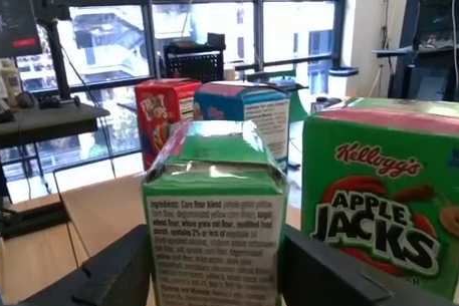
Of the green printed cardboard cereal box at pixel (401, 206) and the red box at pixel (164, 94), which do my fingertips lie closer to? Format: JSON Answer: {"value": "green printed cardboard cereal box"}
